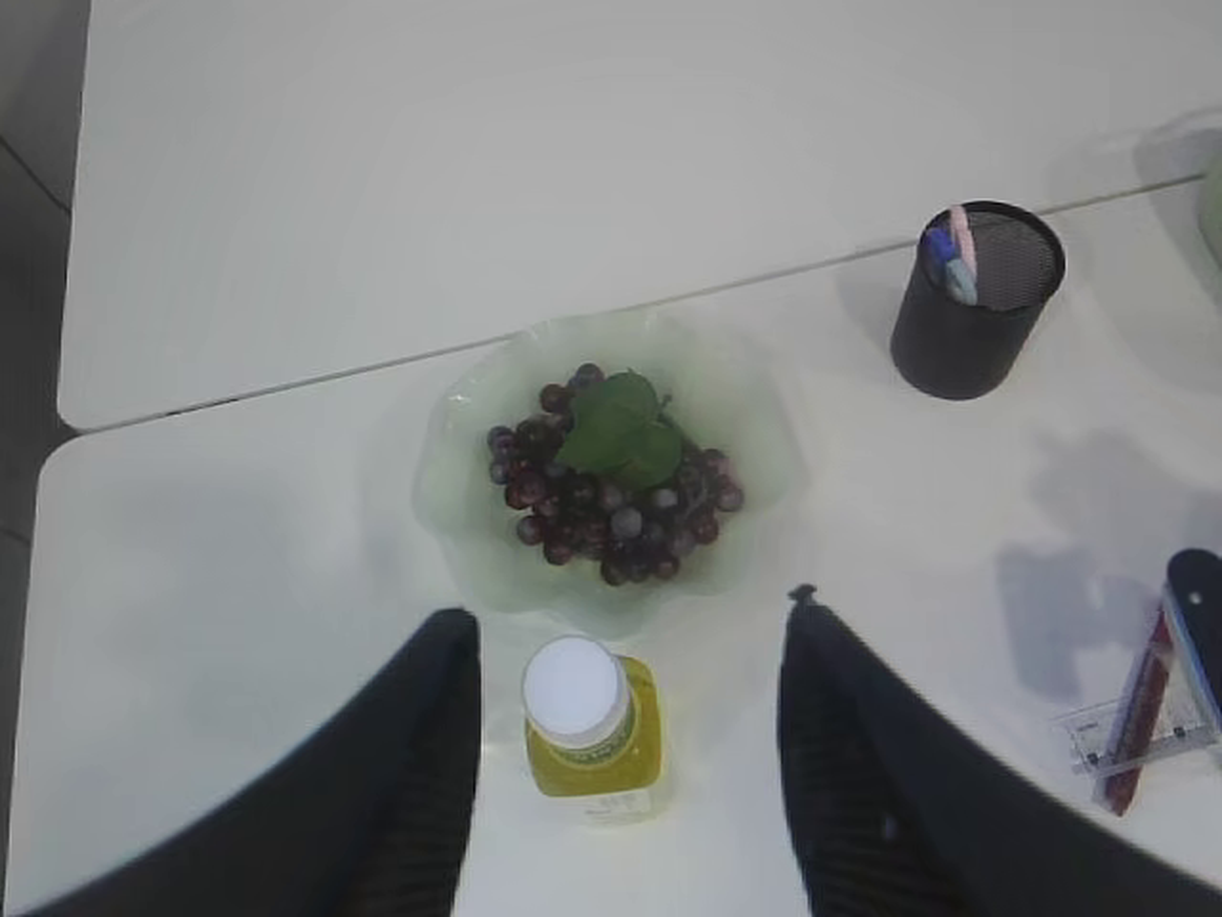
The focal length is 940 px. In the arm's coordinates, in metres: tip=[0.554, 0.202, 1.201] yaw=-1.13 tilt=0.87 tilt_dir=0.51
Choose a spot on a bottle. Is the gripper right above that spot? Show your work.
Bottle: at (592, 698)
Spot straight below the gripper: (680, 882)
Error right in the image ≈ -0.029 m
Error up in the image ≈ 0.051 m
Image right, in the arm's axes = (cos(yaw), sin(yaw)) = (cos(-1.13), sin(-1.13)) = (0.427, -0.904)
Image up, in the arm's axes = (-sin(yaw), cos(yaw)) = (0.904, 0.427)
Move = error right * image right + error up * image up = -0.029 * (0.427, -0.904) + 0.051 * (0.904, 0.427) = (0.034, 0.048) m
Target = tip + move = (0.554, 0.202) + (0.034, 0.048) = (0.588, 0.250) m
Distance to move = sqrt(0.034^2 + 0.048^2) = 0.059 m
Lined up (within 0.02 m)? 0.059 >= 0.02, so no
